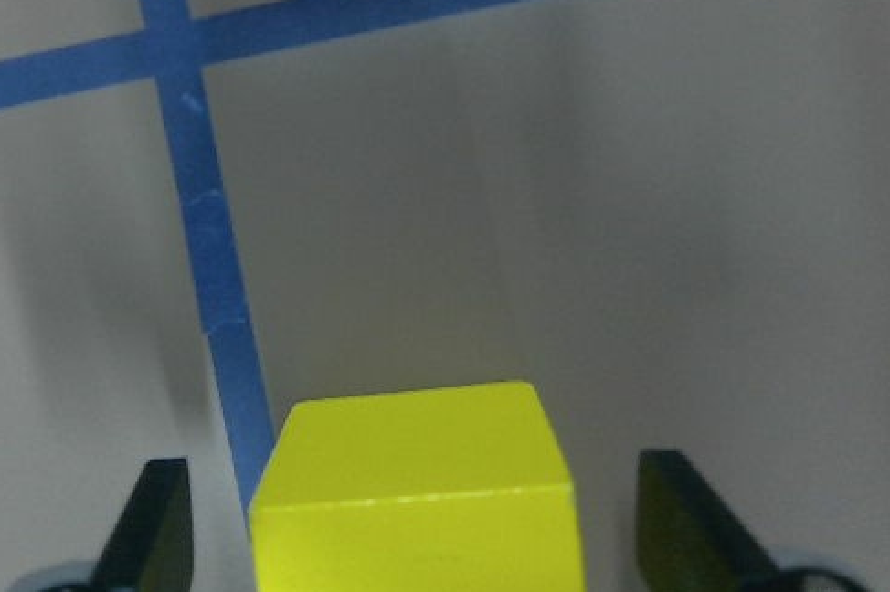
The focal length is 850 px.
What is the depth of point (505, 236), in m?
0.172
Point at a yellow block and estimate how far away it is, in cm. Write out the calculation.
Pixel: (423, 501)
Endpoints: (254, 498), (572, 498)
Span in pixels = 572 - 254 = 318 px
Real span ≈ 4.8 cm
Distance from the camera = focal length · real span / span in pixels = 850 · 4.8 / 318 = 12.8 cm
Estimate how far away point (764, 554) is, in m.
0.113
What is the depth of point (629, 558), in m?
0.175
